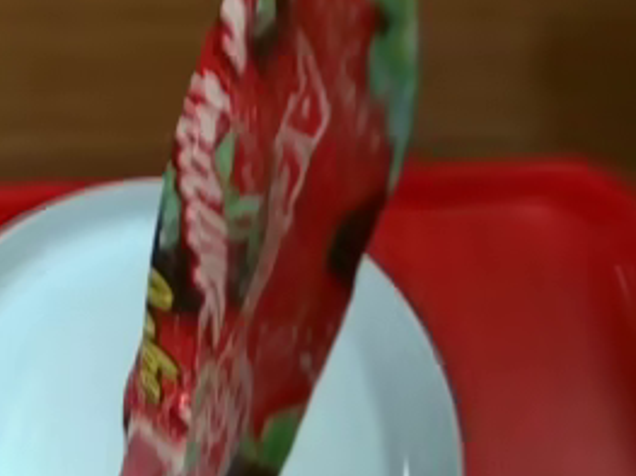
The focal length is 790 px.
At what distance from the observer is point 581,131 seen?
337 millimetres

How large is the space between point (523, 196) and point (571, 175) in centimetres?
1.9

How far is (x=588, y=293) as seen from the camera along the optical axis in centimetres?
31.7

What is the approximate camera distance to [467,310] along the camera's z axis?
0.988ft

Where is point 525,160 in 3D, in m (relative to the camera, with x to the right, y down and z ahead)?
(0.080, -0.030, 0.327)

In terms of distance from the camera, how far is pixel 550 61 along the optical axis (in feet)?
1.121

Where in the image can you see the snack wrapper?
[262, 235]

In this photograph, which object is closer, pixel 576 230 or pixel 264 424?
pixel 264 424

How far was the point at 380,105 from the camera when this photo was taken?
6.6cm

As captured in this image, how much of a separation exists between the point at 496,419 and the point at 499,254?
0.202ft

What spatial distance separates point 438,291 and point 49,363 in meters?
0.143

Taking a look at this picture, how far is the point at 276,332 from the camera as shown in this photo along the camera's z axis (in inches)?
2.54

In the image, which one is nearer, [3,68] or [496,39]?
[3,68]

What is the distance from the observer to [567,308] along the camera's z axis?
0.313 metres

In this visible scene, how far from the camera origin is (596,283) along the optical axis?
12.56 inches

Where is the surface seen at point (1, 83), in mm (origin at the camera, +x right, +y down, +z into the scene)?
(-116, -57, 275)

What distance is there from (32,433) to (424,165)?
175mm

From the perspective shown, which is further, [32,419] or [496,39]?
[496,39]
